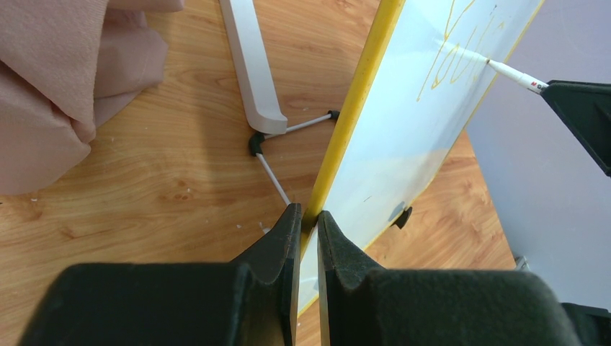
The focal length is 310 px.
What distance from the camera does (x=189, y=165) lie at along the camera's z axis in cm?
25.0

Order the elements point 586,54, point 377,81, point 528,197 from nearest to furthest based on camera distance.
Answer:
point 377,81
point 586,54
point 528,197

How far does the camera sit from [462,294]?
0.107 feet

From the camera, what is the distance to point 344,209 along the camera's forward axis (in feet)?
0.557

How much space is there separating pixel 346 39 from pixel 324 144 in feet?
0.697

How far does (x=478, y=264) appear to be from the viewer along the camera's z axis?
0.555 m

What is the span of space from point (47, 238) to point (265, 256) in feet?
0.555

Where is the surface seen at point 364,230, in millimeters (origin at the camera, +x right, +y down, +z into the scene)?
(44, 44, 256)

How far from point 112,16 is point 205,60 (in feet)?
0.310

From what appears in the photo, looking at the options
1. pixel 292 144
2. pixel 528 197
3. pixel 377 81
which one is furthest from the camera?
pixel 528 197

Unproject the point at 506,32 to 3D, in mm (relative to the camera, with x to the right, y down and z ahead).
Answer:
(164, -121, 257)

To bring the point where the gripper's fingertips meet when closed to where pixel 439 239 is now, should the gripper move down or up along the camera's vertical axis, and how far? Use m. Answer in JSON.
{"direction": "down", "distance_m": 0.081}

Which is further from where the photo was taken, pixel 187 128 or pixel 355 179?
pixel 187 128

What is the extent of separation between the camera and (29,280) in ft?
0.553

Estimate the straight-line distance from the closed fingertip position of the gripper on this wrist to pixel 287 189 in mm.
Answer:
164

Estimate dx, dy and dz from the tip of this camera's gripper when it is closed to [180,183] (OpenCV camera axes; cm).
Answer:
(-10.1, -1.3, 9.2)

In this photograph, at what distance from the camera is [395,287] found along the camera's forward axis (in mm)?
33

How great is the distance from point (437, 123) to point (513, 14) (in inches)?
4.00

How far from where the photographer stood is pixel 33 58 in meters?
0.056

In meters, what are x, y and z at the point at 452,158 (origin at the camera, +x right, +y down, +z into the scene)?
(0.284, -0.035, 0.623)

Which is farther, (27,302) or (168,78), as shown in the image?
(168,78)

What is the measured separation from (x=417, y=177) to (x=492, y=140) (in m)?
0.548

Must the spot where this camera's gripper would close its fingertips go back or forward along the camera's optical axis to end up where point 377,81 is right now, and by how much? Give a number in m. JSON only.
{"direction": "back", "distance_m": 0.039}

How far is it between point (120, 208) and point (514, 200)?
803 millimetres

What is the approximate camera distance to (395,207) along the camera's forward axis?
0.316 meters

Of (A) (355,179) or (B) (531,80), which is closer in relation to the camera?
(A) (355,179)

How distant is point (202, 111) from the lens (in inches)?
10.73
